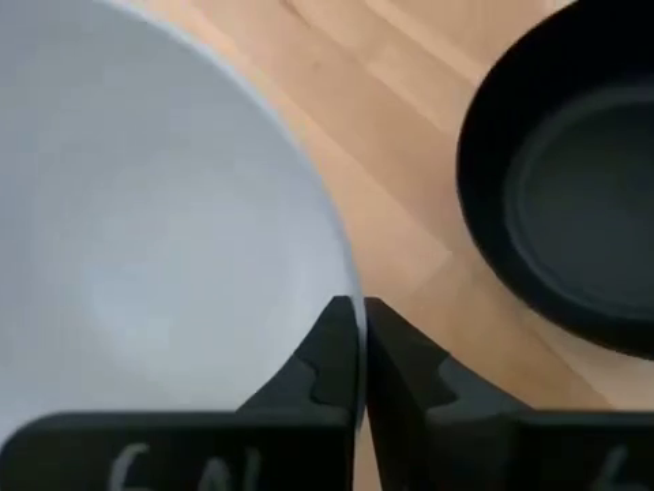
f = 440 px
- the black bowl at <623, 191> range from camera: 22.0 centimetres
- the spot at <510, 49> camera distance: 20.0 centimetres
- estimated depth of the spot at <416, 285>: 25.3 centimetres
- farther from lens, the spot at <650, 147> or the spot at <647, 453>: the spot at <650, 147>
- viewer distance to the spot at <41, 385>: 14.5 centimetres
- far object the spot at <635, 195> vs the spot at <33, 401>: the spot at <635, 195>
